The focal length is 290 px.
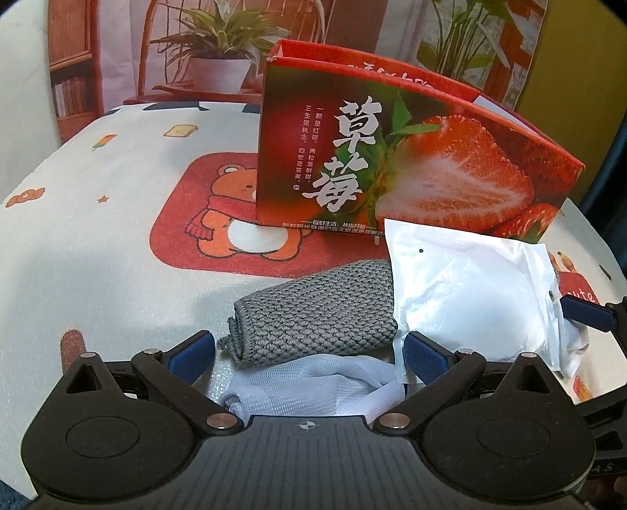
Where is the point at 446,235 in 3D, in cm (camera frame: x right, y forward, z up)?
(9.3, 18.3, 1.9)

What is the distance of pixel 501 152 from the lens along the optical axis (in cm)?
17.9

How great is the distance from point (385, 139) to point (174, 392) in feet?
0.59

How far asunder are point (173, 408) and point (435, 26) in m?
0.73

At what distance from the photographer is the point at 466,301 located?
0.15 metres

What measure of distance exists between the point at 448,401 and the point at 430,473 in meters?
0.03

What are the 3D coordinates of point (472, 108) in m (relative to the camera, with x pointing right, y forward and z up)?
(0.111, 0.156, 0.106)

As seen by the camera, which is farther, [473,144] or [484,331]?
[473,144]

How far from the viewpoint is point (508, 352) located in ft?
0.46

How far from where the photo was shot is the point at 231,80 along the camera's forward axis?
540 mm

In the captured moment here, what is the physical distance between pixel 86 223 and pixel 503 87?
0.84 metres

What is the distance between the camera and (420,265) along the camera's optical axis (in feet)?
0.56

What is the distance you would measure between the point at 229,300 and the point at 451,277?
0.14 metres

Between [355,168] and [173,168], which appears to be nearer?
[355,168]

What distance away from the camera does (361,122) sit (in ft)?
0.55

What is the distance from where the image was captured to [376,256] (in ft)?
0.74

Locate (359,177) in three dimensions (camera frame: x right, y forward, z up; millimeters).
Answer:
(36, 198, 61)

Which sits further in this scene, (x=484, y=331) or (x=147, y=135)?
(x=147, y=135)

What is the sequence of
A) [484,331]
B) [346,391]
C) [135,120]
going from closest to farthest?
[346,391] → [484,331] → [135,120]

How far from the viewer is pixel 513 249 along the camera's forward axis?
0.597 ft

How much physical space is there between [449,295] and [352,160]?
107 mm

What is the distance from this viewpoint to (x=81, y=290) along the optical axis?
0.16 meters

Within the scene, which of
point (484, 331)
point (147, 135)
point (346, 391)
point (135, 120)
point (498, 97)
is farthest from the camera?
point (498, 97)
